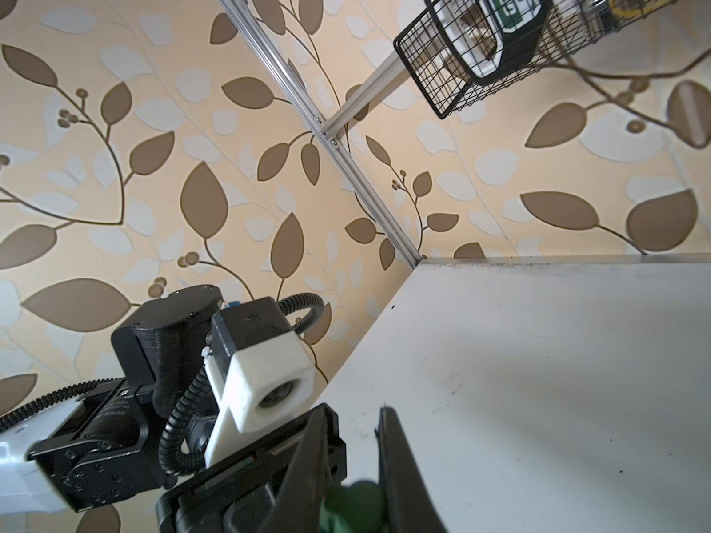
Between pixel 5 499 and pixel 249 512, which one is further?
pixel 5 499

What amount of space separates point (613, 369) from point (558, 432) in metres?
0.097

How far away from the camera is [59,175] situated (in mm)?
537

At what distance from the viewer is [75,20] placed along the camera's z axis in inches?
21.27

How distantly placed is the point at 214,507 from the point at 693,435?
1.319ft

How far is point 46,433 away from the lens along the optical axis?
8.56 inches

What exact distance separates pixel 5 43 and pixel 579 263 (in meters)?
1.035

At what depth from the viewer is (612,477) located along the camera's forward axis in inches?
11.72

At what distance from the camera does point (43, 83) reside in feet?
1.714

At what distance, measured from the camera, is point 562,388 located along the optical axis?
38.2 centimetres

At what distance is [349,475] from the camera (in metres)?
0.492

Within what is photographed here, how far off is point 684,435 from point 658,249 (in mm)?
263

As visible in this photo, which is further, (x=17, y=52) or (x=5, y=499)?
(x=17, y=52)

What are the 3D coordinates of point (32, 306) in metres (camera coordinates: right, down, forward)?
(-0.578, 0.066, 0.525)

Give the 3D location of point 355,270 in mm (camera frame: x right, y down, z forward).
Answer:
(0, 8, 835)

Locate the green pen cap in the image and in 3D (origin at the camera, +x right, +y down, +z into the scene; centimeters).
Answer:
(352, 508), at (-0.1, 4.7, 6.3)

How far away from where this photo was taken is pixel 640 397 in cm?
32.6

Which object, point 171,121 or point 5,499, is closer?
point 5,499
